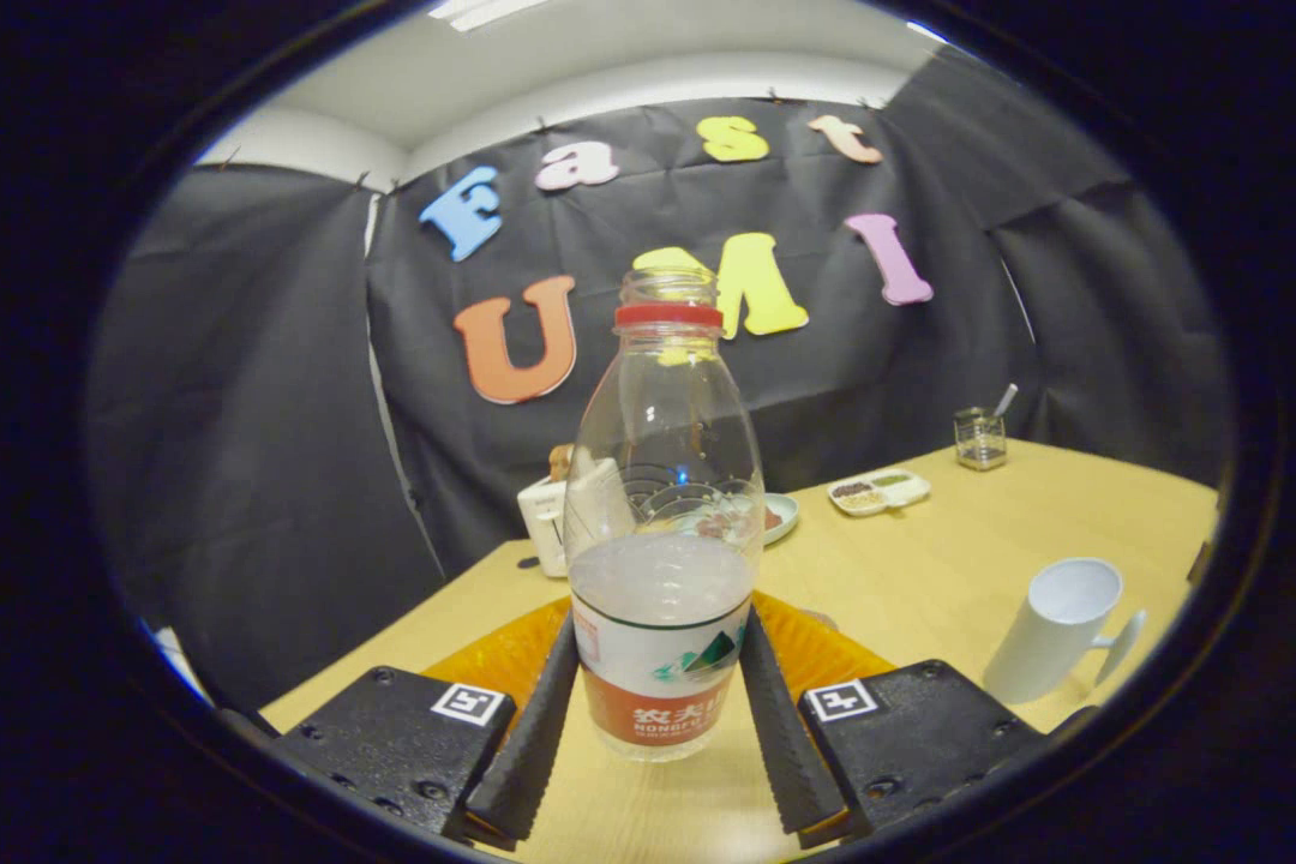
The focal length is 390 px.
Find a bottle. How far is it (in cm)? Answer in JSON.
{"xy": [663, 496], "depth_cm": 9.6}
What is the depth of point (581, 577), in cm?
10.4
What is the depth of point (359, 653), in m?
0.358
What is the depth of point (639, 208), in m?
0.821
